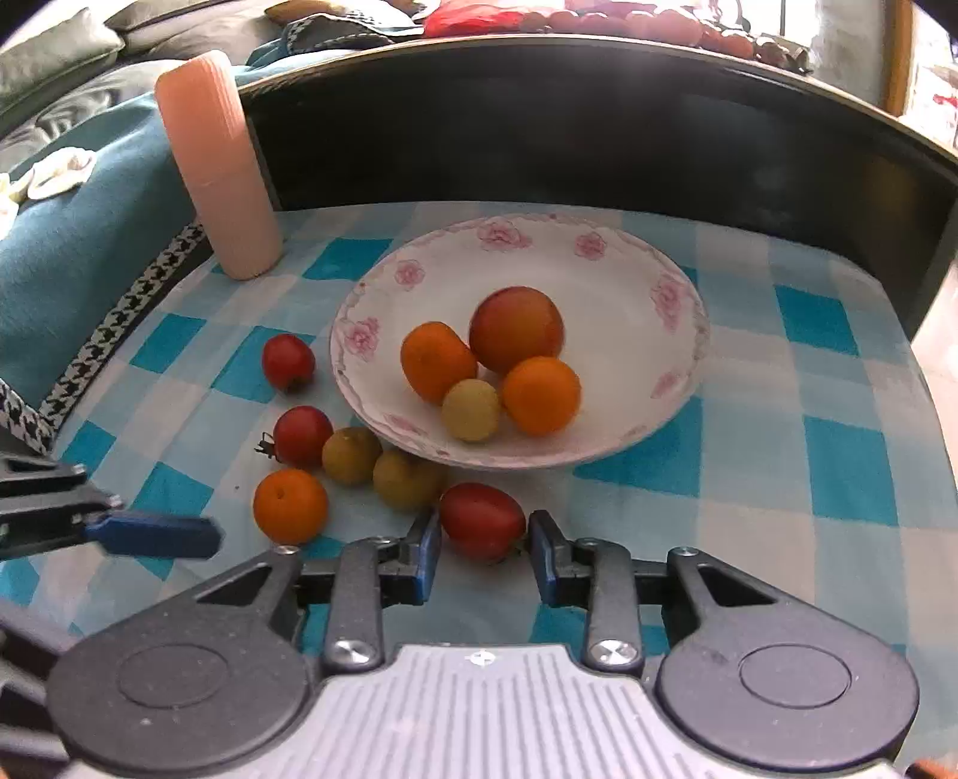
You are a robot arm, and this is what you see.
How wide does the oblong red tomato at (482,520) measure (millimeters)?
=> Something like 28mm.
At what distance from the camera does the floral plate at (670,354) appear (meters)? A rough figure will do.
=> 0.20m, roughly.
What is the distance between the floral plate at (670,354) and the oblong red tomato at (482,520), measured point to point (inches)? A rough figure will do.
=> I'd say 5in.
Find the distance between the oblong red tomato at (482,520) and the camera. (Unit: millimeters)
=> 134mm or so.
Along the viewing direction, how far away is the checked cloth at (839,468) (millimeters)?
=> The depth is 163mm.
